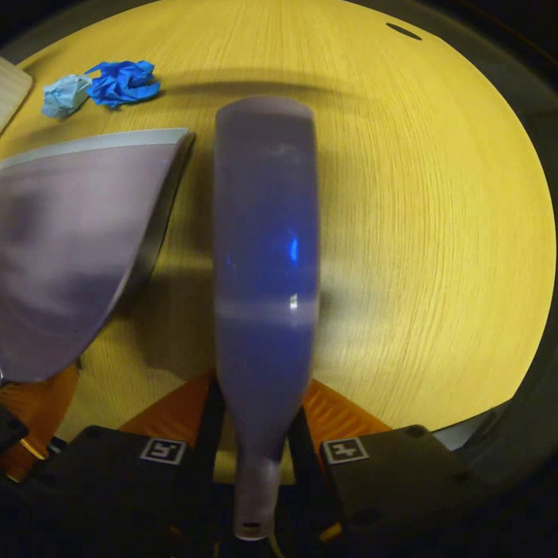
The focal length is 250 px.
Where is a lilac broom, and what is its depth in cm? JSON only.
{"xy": [263, 249], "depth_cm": 7.8}
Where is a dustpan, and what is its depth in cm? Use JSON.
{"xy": [57, 241], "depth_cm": 12.3}
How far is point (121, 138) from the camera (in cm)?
11.6
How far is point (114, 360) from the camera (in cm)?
13.6
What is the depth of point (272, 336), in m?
0.082
